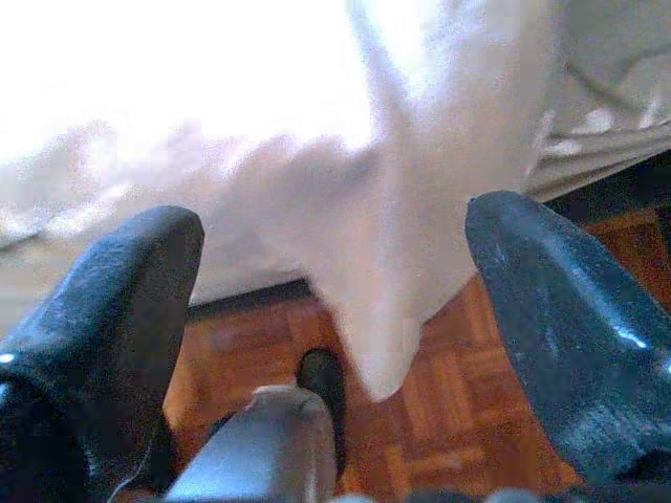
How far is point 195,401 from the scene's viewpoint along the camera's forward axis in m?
0.682

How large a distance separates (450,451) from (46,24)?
2.380ft

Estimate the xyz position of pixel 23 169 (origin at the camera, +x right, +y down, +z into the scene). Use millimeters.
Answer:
(-96, -24, 131)

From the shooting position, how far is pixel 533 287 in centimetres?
7.1

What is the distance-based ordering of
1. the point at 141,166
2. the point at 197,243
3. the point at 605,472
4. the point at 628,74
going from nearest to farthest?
the point at 605,472 < the point at 197,243 < the point at 141,166 < the point at 628,74

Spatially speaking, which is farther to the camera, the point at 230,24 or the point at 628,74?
the point at 628,74

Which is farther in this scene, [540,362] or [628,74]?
[628,74]

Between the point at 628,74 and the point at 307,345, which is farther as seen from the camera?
the point at 307,345

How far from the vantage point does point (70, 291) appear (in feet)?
0.201

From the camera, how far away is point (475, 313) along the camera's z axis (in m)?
0.670

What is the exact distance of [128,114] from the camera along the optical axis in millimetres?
123

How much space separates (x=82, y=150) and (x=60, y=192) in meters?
0.018

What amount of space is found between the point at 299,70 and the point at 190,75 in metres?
0.031

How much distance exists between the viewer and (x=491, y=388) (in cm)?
66.9

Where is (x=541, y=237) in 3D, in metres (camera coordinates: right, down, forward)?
(0.034, -0.002, 0.069)

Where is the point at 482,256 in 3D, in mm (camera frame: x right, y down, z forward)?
(31, 2, 90)

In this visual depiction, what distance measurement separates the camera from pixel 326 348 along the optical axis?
2.207 feet

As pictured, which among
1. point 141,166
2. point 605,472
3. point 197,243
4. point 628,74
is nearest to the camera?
point 605,472

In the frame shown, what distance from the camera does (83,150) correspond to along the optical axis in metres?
0.127

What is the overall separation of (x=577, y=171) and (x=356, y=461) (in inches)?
23.15

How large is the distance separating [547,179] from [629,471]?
23.8 centimetres

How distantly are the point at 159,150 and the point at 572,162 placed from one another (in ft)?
0.777

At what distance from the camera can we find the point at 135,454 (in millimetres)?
68
